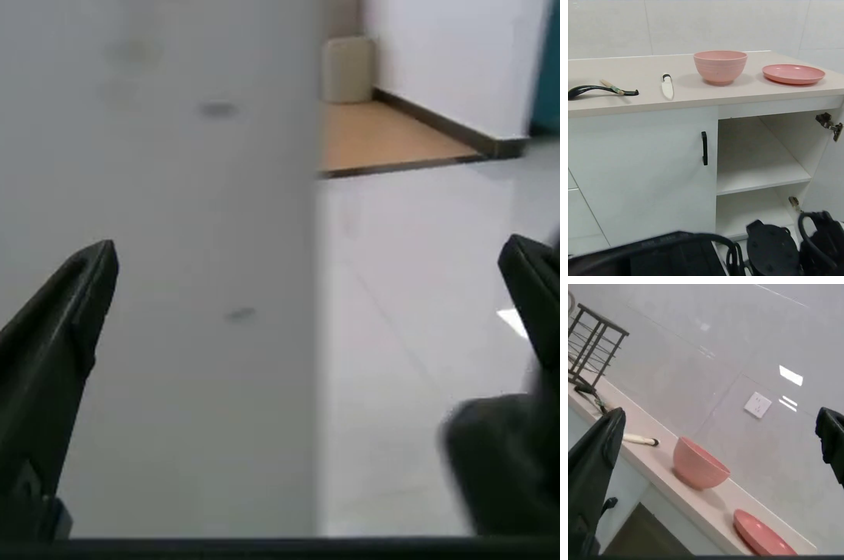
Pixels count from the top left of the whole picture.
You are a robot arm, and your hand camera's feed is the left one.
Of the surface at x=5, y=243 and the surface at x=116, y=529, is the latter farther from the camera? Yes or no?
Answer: yes
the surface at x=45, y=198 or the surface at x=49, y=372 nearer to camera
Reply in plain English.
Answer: The surface at x=49, y=372 sits closer.
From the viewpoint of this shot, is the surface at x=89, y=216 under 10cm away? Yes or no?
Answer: no
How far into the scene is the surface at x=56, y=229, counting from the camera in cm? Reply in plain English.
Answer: It's roughly 34.2cm from the lens.
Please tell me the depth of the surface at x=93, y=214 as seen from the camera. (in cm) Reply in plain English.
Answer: 34.5cm, roughly.
